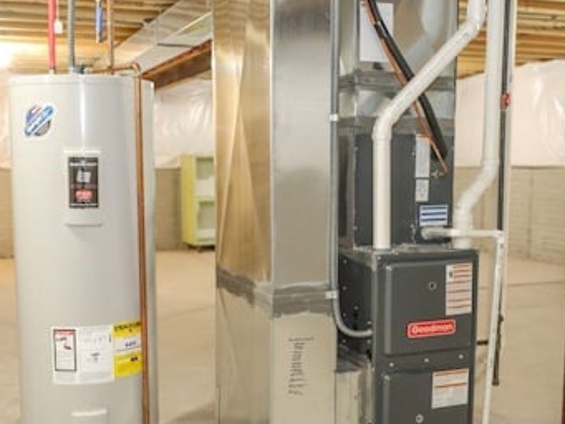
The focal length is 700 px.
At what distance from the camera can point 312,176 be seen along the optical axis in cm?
234

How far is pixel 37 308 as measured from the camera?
84.2 inches

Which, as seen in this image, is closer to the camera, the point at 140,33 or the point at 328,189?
the point at 328,189

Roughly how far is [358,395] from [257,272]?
0.55 m

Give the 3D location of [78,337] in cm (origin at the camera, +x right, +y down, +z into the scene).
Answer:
(-63, 39, 213)

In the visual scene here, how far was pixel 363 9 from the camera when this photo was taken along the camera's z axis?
247 centimetres

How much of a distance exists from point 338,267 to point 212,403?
4.27ft

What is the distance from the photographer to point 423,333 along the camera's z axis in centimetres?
241

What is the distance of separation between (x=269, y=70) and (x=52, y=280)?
0.95m

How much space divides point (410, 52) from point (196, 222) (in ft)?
22.5

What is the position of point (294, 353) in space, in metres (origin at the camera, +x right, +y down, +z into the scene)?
(0.04, 0.47, 2.33)

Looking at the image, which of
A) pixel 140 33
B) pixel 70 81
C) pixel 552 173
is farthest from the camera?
pixel 552 173

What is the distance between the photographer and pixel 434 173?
262 centimetres

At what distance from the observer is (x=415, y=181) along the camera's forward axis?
2584 mm

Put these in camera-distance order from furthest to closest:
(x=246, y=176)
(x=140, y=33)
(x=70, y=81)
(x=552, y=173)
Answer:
(x=552, y=173) → (x=140, y=33) → (x=246, y=176) → (x=70, y=81)

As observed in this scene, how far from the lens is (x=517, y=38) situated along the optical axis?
6724 mm

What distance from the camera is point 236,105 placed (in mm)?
2552

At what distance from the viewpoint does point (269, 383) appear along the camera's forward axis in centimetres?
233

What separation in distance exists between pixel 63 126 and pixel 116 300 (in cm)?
55

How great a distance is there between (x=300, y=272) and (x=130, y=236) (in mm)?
573

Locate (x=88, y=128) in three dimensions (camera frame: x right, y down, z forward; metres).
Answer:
(-0.57, -0.25, 2.08)

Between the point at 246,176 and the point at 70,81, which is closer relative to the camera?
the point at 70,81

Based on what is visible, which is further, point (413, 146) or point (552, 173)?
point (552, 173)
